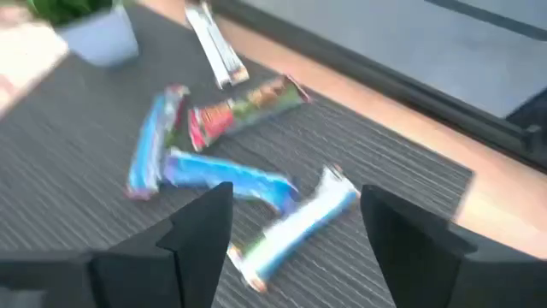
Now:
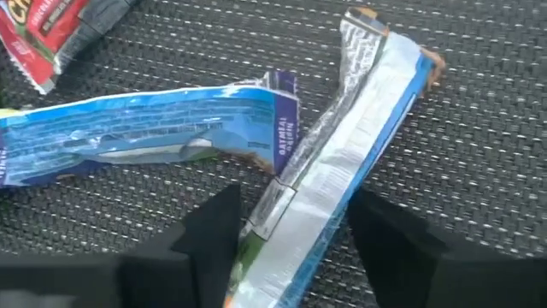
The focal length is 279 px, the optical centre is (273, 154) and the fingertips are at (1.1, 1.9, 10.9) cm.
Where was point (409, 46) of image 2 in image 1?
[346, 187]
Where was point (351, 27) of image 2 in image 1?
[329, 172]
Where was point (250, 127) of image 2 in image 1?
[275, 195]
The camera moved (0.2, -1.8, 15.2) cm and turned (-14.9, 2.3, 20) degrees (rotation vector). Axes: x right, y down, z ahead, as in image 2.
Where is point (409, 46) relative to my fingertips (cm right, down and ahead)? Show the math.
In image 1: (346, 187)
Lens distortion: small
Corrected for the turn = (346, 187) rotated by (14.9, -2.3, -20) degrees = (330, 90)
Disparity in x = 330 − 409 = -79 px
Pixels from centre = 330 − 273 = 57 px
Depth = (focal length × move right − pixels from centre × move ahead) / disparity = (279 × 0.2 − 57 × 15.2) / (-79) = (55.8 − 866.4) / (-79) = -810.6 / (-79) = 10.3 cm
Right of the camera = (x − centre x) × depth / focal length = (409 − 273) × 10.3 / 279 = 5.0 cm
Down from the camera = (y − centre y) × depth / focal length = (46 − 154) × 10.3 / 279 = -4.0 cm
Offset = (right, down, depth) − fingertips = (5.0, -4.0, 10.3) − (1.1, 1.9, 10.9) = (3.9, -5.9, -0.6) cm
Is that point where the fingertips would close? no
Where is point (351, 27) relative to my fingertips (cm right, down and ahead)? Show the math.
In image 1: (329, 172)
Lens distortion: small
Corrected for the turn = (329, 172) rotated by (14.9, -2.3, -20) degrees = (309, 81)
Disparity in y = 81 − 27 = 54 px
Pixels from centre = 81 − 154 = -73 px
Depth = (focal length × move down − pixels from centre × move ahead) / disparity = (279 × (-1.8) − (-73) × 15.2) / 54 = (-502.2 − (-1109.6)) / 54 = 607.4 / 54 = 11.2 cm
Right of the camera = (x − centre x) × depth / focal length = (351 − 273) × 11.2 / 279 = 3.1 cm
Down from the camera = (y − centre y) × depth / focal length = (27 − 154) × 11.2 / 279 = -5.1 cm
Offset = (right, down, depth) − fingertips = (3.1, -5.1, 11.2) − (1.1, 1.9, 10.9) = (2.0, -7.0, 0.3) cm
Is that point where the fingertips would close? no
